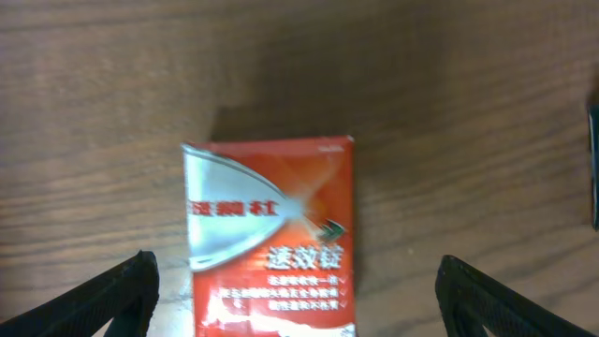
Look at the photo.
Give me the range from the camera to point (143, 245). Roughly is fine. Answer: approx. 0.16 m
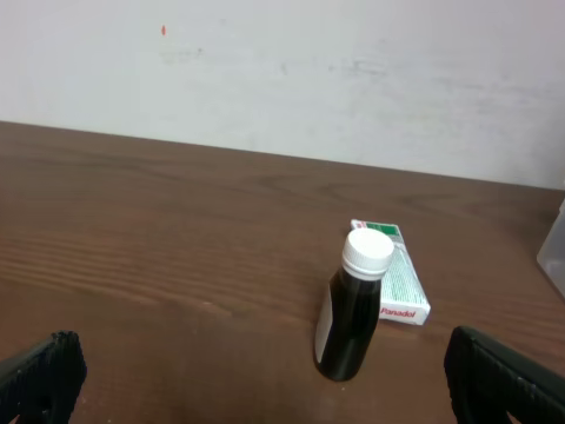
Give me the range from the camera to point (211, 123). Roughly is fine. Answer: approx. 0.60 m
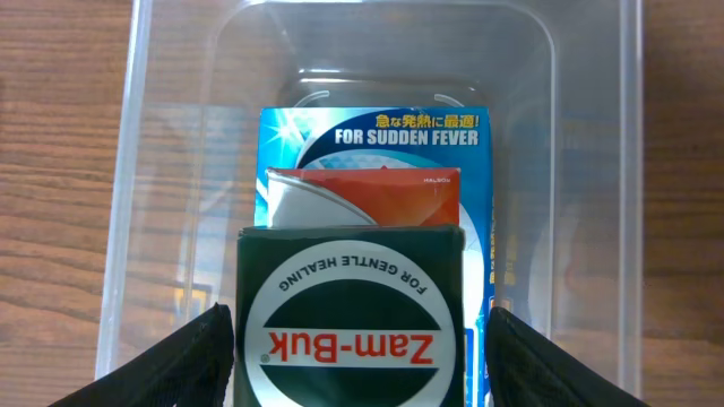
Give me the range from the camera to point (27, 348). Roughly is fine. Answer: approx. 0.20 m
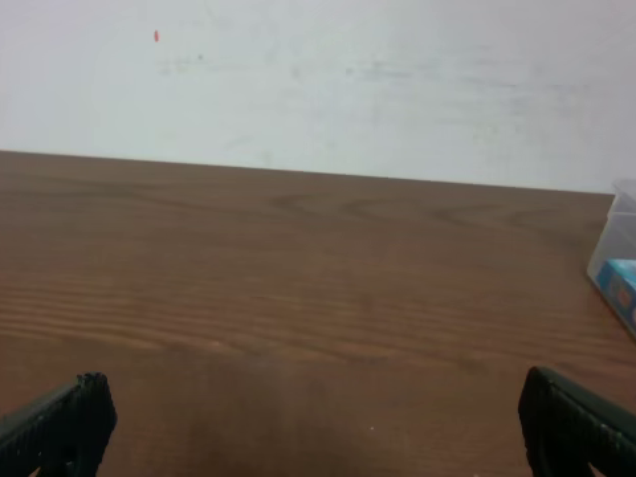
Give me the range from the camera to point (198, 263). Roughly is fine. Answer: approx. 0.41 m
